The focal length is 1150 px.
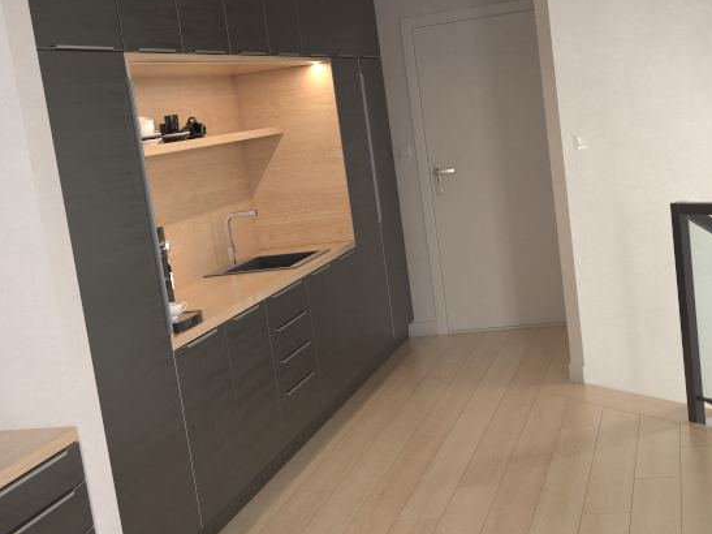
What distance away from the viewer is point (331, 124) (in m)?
6.65

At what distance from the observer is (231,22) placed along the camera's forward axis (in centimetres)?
515

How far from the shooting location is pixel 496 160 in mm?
7670

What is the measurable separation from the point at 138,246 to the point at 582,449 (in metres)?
2.19

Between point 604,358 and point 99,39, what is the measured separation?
11.1 ft

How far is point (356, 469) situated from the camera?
17.0ft

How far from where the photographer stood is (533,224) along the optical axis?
25.2ft

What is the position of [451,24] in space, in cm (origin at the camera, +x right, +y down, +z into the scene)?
(62, -158, 761)

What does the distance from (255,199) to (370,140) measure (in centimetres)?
88

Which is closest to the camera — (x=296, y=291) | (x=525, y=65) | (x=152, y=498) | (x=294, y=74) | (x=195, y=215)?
(x=152, y=498)

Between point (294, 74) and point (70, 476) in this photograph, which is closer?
point (70, 476)

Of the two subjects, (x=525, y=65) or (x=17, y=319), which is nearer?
(x=17, y=319)

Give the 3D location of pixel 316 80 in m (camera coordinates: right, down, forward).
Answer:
(-0.22, -1.06, 6.63)

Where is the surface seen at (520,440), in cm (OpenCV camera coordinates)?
(76, 80, 529)

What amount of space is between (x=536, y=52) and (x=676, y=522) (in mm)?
4106

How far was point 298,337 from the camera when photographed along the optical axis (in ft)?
18.4

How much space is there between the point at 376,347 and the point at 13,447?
3769 millimetres

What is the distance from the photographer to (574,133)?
19.7 feet

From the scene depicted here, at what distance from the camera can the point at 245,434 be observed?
4849 millimetres

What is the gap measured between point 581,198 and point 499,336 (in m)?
1.78

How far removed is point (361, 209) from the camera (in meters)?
6.93

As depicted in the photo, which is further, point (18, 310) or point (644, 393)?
point (644, 393)

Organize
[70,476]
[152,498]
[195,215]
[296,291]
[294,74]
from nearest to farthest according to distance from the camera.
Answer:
[70,476]
[152,498]
[296,291]
[195,215]
[294,74]
